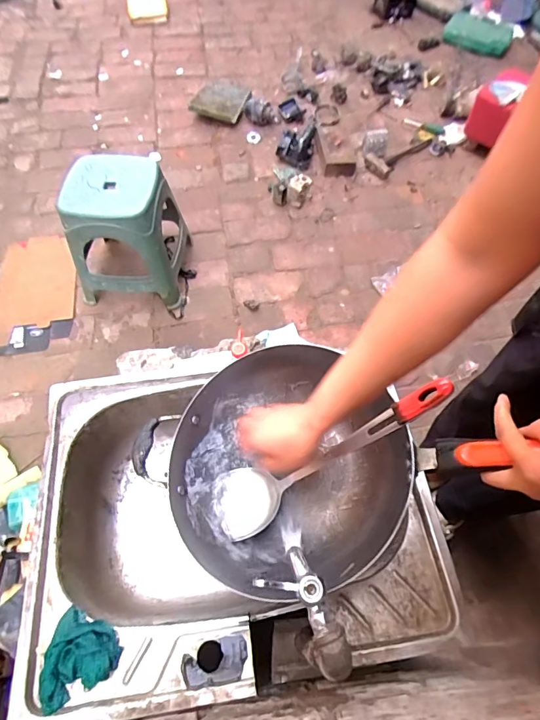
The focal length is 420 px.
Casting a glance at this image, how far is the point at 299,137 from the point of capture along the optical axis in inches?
63.07

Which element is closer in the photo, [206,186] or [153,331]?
[153,331]

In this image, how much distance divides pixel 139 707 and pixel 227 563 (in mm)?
167

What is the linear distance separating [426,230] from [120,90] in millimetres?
1342

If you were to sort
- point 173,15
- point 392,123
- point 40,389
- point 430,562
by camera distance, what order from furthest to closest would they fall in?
1. point 173,15
2. point 392,123
3. point 40,389
4. point 430,562

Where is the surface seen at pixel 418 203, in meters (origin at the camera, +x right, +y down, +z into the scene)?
(0.546, -0.575, 1.544)

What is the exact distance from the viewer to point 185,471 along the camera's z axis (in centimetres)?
59.9

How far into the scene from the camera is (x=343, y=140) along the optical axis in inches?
64.05

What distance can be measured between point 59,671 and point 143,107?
1.827 meters

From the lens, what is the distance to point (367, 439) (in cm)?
51.3

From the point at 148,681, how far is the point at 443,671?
1.223ft

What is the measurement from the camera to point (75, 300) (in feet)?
4.103

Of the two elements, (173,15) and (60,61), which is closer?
(60,61)

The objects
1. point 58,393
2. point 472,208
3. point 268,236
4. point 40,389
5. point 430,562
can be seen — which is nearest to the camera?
point 472,208

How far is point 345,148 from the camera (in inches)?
62.91

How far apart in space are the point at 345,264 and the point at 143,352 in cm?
73.8

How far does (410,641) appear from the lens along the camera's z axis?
1.625 feet

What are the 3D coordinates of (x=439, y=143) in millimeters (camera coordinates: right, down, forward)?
(685, -873, 1696)

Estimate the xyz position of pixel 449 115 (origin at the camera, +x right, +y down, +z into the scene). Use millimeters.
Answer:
(761, -1036, 1781)

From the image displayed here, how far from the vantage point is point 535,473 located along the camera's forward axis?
37.3 cm

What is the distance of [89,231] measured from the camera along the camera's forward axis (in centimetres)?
104.0

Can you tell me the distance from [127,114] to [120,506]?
1561mm

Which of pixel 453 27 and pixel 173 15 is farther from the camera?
pixel 453 27
